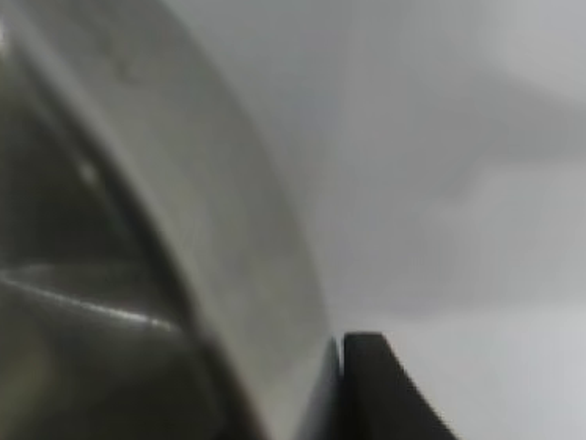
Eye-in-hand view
[request] What is the depth value of the spot at pixel [481, 79] (inches)?
[reply] 6.2
[request] Work out how far the spot at pixel [527, 354] is from the camera's viewpoint. Answer in inches.
[reply] 6.5
[request] What distance separates the spot at pixel [489, 2] from the camera (inches)?
[reply] 6.1
[request] Give the depth of the spot at pixel [517, 417] relative to the camera. Answer in inches.
[reply] 6.6
[request] Does the spot at pixel [308, 128] sit beyond the 2.9 in mark from the camera? True or false?
[reply] true
[request] What distance separates the spot at pixel [585, 96] from the camera (inches)?
[reply] 5.9
